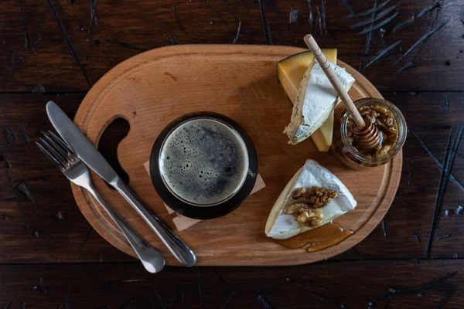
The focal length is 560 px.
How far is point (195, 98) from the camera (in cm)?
55.6
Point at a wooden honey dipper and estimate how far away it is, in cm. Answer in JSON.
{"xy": [361, 125], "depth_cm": 50.4}
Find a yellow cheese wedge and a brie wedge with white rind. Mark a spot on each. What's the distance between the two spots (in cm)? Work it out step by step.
Yellow cheese wedge: pixel (291, 86), depth ≈ 53.6 cm
Brie wedge with white rind: pixel (306, 181), depth ≈ 53.1 cm
Difference in the image plane ≈ 9.2 cm
Depth difference = 53.6 - 53.1 = 0.5 cm
Straight-line distance = √(difference in the image plane² + depth difference²) = √(9.2² + 0.5²) = 9.2 cm
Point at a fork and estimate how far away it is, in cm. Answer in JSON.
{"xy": [83, 181], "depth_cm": 54.7}
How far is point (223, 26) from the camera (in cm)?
57.7
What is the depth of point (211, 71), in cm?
55.6
